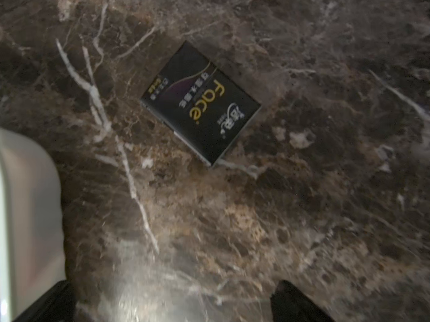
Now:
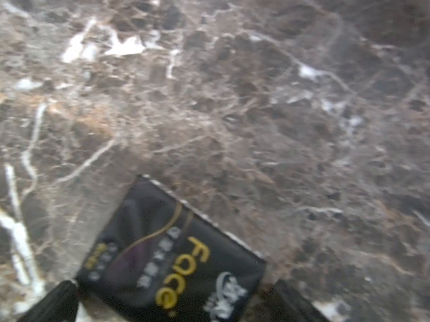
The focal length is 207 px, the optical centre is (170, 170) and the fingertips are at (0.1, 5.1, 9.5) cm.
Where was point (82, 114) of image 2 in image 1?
[133, 9]
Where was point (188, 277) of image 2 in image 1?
[209, 103]
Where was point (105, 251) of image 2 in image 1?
[160, 83]
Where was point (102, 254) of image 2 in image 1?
[159, 84]
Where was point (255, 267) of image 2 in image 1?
[252, 103]
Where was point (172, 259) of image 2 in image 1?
[202, 92]
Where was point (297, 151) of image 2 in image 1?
[286, 29]
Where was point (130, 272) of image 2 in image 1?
[175, 97]
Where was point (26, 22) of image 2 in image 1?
out of view
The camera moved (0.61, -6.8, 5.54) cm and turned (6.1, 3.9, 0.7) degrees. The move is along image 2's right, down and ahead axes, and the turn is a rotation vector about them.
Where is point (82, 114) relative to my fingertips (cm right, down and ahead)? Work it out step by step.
Same point in image 1: (133, 9)
Lens distortion: small, but non-square pixels can throw off triangulation
Depth by eye ≈ 10.9 cm
Right of the camera ≈ -4.6 cm
Down from the camera ≈ -2.8 cm
From the fingertips = (right, down, depth) - fingertips = (-4.6, -2.8, 10.9) - (0.1, 5.1, 9.5) = (-4.7, -7.9, 1.4) cm
Between the fingers? no
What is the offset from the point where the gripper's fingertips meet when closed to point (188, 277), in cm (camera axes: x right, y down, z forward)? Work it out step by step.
Same point in image 1: (209, 103)
Lens distortion: small, but non-square pixels can throw off triangulation
Depth by eye ≈ 8.2 cm
Right of the camera ≈ 0.7 cm
Down from the camera ≈ 3.9 cm
From the fingertips = (right, down, depth) - fingertips = (0.7, 3.9, 8.2) - (0.1, 5.1, 9.5) = (0.6, -1.2, -1.3) cm
Between the fingers? maybe
